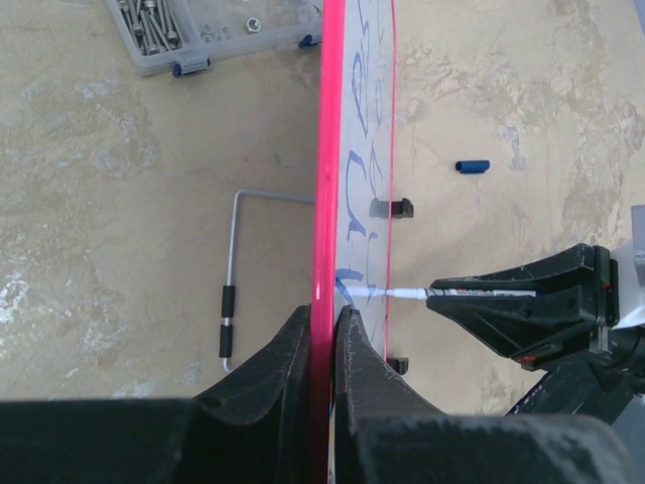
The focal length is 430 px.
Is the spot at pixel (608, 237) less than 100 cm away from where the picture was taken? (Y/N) Y.
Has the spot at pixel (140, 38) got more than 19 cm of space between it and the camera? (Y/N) Y.
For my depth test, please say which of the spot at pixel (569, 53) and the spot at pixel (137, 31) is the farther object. The spot at pixel (569, 53).
